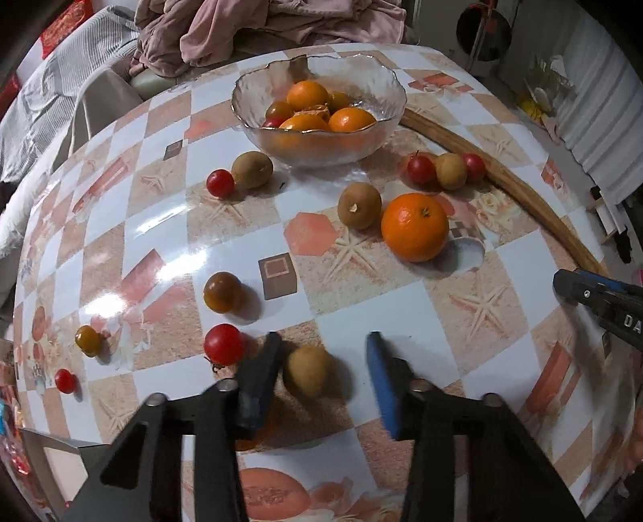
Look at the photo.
Moving sideways, through which edge could the red tomato @ column 224, row 347 leave the frame after the shorter trip: left or right? left
Pushing it away from the image centre, which direction does the red tomato @ column 224, row 347 go: left or right? left
